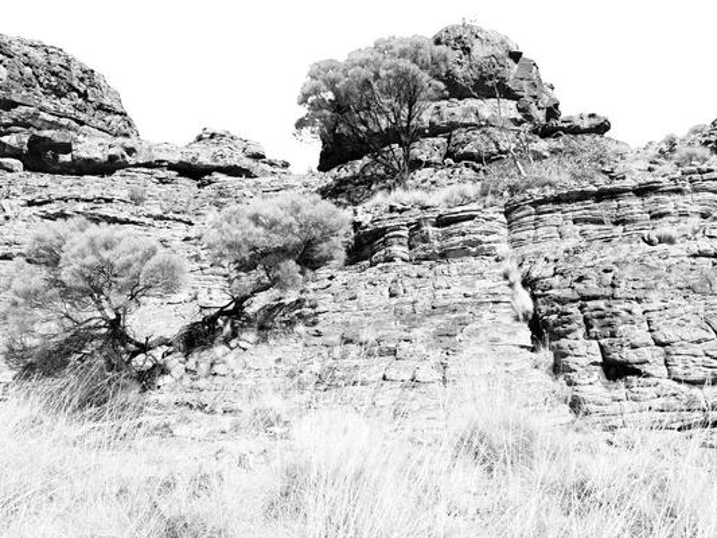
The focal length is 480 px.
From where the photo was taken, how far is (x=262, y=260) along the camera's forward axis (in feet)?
37.3

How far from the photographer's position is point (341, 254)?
12.2 meters

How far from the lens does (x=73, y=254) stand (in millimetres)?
9126

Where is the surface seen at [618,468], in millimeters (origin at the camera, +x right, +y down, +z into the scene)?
(1947, 1499, 3635)

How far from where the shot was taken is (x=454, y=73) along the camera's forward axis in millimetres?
28212

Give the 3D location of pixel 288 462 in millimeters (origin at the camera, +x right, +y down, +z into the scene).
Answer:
(-548, 1509, 3762)

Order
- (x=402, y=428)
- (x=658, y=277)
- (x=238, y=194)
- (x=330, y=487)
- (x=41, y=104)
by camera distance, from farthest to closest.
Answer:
(x=41, y=104), (x=238, y=194), (x=658, y=277), (x=402, y=428), (x=330, y=487)

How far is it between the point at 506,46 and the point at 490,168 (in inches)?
613

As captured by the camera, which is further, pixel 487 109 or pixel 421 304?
pixel 487 109

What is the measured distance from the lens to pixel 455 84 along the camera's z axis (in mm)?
28323

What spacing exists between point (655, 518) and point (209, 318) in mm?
9691

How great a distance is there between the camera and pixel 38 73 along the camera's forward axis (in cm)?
3294

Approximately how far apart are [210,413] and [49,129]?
31.1m

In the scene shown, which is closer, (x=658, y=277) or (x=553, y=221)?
(x=658, y=277)

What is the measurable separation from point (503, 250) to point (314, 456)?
8150 millimetres

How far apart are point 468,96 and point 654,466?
27.7 m

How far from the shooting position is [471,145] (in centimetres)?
2418

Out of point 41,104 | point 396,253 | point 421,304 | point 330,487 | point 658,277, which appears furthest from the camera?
point 41,104

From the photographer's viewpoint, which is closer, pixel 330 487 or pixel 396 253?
pixel 330 487

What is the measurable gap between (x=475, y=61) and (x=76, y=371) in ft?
91.9

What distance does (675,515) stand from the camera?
315 centimetres

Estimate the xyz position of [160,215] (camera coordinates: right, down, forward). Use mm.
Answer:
(-6925, -1861, 16791)

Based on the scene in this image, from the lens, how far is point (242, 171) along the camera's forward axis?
2786 cm
